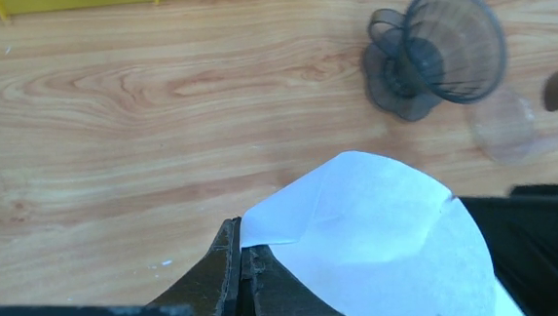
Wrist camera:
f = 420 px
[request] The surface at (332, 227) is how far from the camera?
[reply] 141 mm
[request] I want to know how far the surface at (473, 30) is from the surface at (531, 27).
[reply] 171 mm
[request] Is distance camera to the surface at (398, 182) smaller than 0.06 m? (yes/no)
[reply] no
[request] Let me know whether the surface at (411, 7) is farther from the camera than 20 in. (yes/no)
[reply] no
